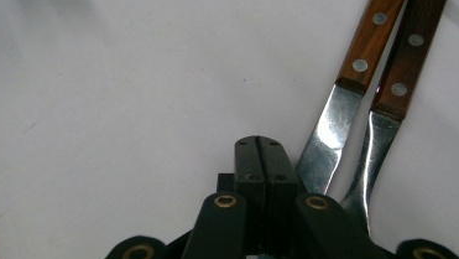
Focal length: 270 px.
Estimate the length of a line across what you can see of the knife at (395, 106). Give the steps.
Actual size ≈ 1.2 cm
Edge pixels: (375, 99), (406, 110)
Apparent size = √((406 − 375)² + (110 − 99)²) = 33 px
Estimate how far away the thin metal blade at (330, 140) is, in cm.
10.0
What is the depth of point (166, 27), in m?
0.146
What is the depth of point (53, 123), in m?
0.131
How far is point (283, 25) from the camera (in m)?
0.137
